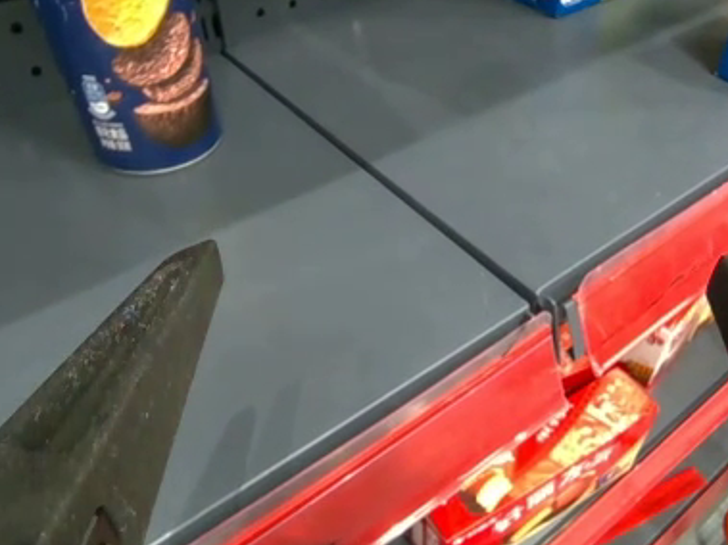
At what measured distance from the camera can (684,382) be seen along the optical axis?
2.465 ft

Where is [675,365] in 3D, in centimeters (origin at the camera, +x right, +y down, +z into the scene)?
(39.6, 11.9, 76.9)

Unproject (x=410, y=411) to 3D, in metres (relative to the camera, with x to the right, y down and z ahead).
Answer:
(0.016, 0.048, 0.213)

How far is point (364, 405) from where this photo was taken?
211mm

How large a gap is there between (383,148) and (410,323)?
10.8cm

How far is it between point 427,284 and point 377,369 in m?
0.044

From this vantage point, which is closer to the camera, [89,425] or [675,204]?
[89,425]

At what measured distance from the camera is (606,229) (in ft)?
0.883

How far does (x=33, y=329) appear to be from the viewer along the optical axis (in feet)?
0.796

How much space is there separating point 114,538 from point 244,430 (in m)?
0.126

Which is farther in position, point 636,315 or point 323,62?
point 323,62

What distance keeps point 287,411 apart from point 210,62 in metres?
0.231

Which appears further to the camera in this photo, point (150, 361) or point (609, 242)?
point (609, 242)

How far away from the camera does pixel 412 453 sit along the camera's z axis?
222 mm

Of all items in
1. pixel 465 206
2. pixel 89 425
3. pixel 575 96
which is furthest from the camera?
pixel 575 96

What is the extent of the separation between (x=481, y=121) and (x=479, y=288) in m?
0.115

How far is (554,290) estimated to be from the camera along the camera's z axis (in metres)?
0.246

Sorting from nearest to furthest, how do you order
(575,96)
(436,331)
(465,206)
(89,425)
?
(89,425) < (436,331) < (465,206) < (575,96)

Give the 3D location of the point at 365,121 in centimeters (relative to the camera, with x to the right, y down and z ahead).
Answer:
(0.1, -7.5, 32.3)

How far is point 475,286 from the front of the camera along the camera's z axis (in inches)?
9.73

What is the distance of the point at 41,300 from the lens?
0.252 metres

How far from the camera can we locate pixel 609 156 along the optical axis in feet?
1.003

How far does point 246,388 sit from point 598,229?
162mm
